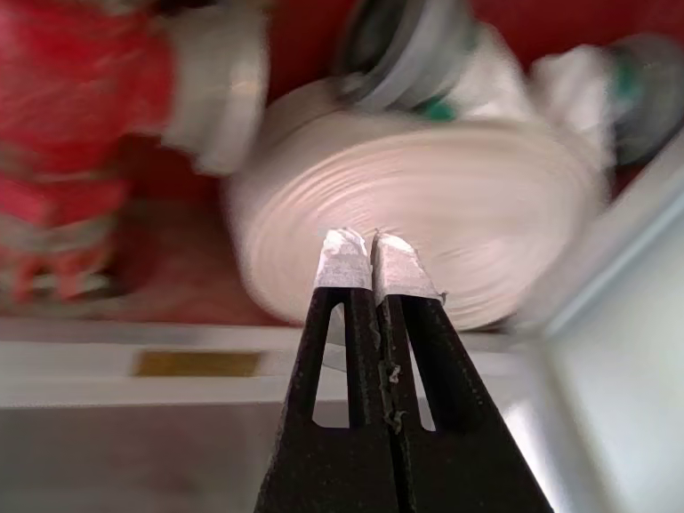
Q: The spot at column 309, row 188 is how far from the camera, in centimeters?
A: Approximately 38cm.
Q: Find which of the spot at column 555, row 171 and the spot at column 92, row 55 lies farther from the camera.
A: The spot at column 555, row 171.
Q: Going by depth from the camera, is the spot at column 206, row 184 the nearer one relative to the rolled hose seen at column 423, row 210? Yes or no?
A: no
